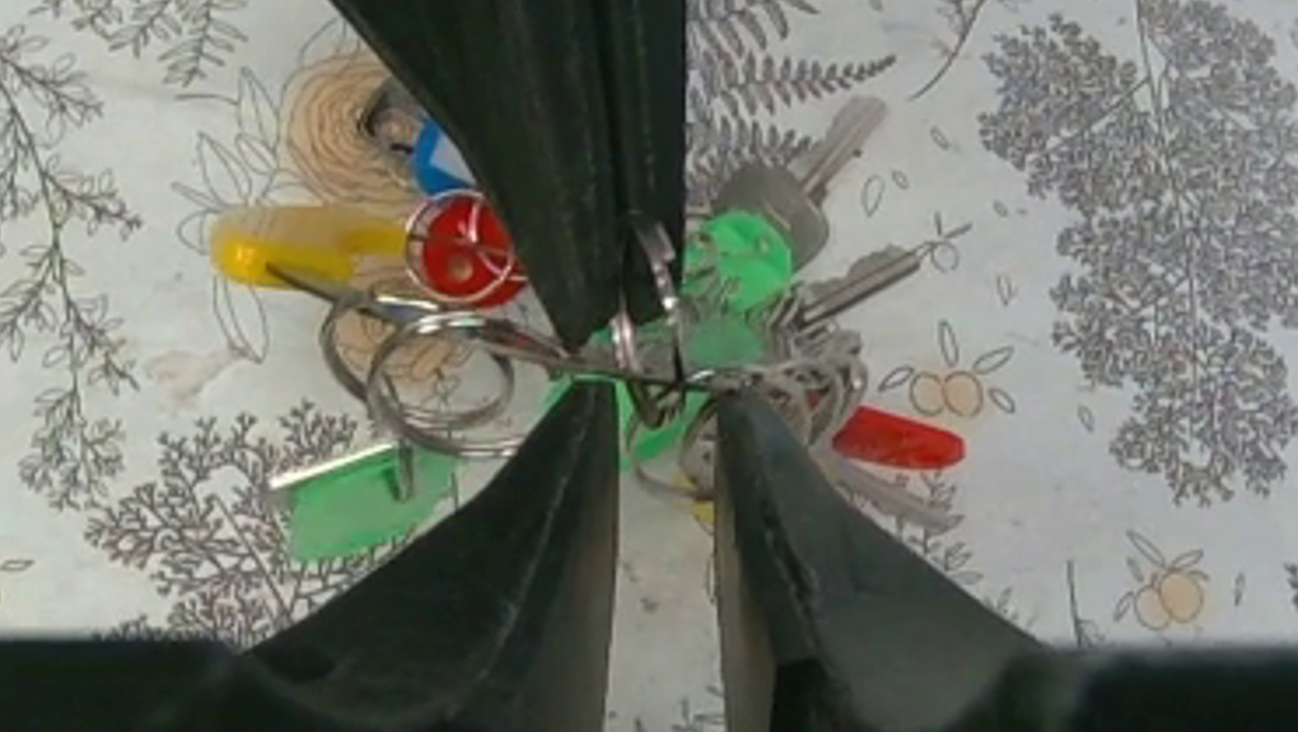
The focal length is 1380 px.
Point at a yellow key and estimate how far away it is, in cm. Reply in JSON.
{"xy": [264, 243], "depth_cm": 27.1}
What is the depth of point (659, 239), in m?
0.147
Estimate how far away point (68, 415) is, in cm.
25.1
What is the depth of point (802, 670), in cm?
7.6
